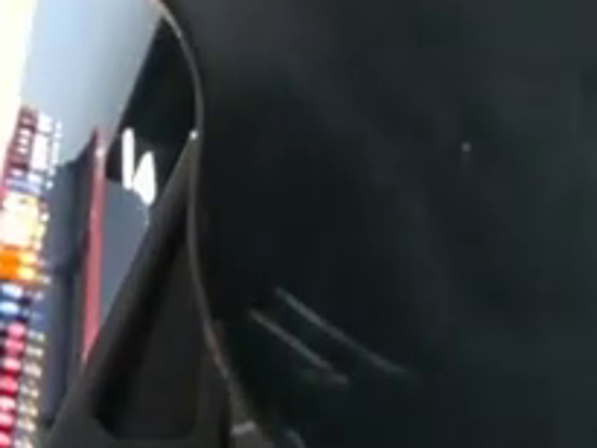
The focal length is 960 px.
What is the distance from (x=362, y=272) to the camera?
0.062 metres

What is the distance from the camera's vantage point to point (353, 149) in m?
0.062

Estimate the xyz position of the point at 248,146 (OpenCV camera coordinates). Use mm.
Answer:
(-3, -5, 63)

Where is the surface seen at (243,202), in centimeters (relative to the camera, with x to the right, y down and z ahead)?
(-0.4, -0.2, 6.3)

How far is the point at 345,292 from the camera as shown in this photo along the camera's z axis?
2.44 inches

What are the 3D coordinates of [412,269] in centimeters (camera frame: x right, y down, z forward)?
(0.7, 0.3, 6.2)

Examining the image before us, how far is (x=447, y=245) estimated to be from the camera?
6.2cm

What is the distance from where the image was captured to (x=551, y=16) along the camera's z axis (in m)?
0.061

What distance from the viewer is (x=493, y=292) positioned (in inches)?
2.42

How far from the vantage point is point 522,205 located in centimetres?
6.1

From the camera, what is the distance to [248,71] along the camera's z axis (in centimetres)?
6.3

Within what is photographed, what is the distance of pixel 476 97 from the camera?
0.062 meters
